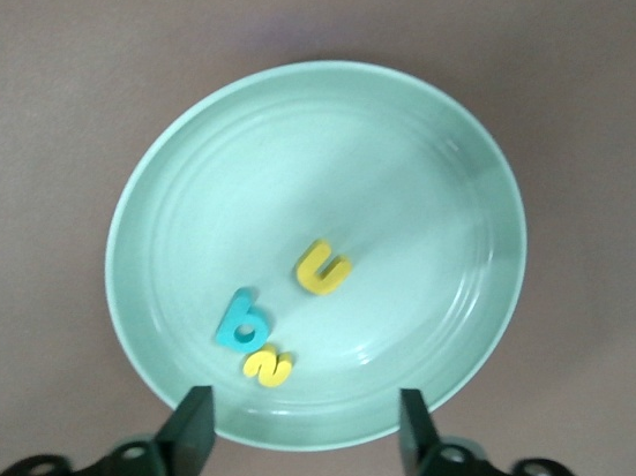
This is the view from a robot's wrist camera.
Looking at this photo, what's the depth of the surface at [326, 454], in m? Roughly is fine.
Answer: It's 0.28 metres away.
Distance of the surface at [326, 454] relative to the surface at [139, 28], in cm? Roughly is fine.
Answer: ~26 centimetres
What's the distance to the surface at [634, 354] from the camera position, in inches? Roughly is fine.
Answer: Somewhere near 11 inches.
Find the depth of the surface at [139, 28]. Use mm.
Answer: 189 millimetres.
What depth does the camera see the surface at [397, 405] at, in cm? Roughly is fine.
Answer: The camera is 25 centimetres from the surface at [397, 405].
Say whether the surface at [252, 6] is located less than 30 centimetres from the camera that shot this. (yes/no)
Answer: yes
